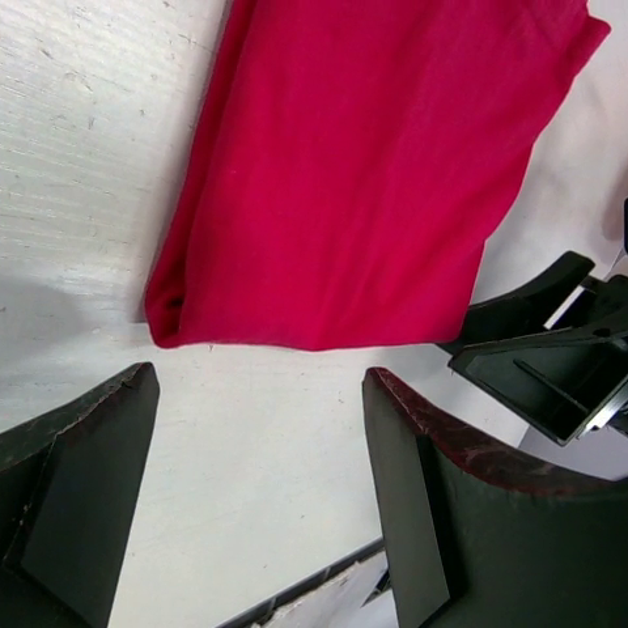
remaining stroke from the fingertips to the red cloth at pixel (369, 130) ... 9.9 cm.
